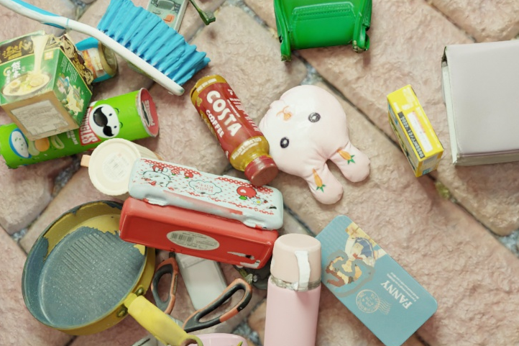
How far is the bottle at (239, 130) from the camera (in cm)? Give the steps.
Endpoints: (201, 78), (268, 183)
True size ≈ 16.7 cm
Apparent size = sqrt((268 - 201)^2 + (183 - 78)^2) = 125 px
Focal length ≈ 660 px
Depth = focal length * true size / apparent size = 660 * 16.7 / 125 = 88.2 cm
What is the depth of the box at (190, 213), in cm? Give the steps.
Endpoints: (123, 202), (277, 237)
True size ≈ 20.5 cm
Apparent size = sqrt((277 - 123)^2 + (237 - 202)^2) = 158 px
Depth = focal length * true size / apparent size = 660 * 20.5 / 158 = 85.6 cm
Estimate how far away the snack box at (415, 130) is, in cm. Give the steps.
Endpoints: (392, 92), (433, 170)
True size ≈ 10.8 cm
Apparent size = sqrt((433 - 392)^2 + (170 - 92)^2) = 88 px
Depth = focal length * true size / apparent size = 660 * 10.8 / 88 = 81.0 cm
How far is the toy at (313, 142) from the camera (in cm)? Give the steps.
Endpoints: (285, 91), (340, 199)
True size ≈ 16.2 cm
Apparent size = sqrt((340 - 285)^2 + (199 - 91)^2) = 121 px
Depth = focal length * true size / apparent size = 660 * 16.2 / 121 = 88.4 cm
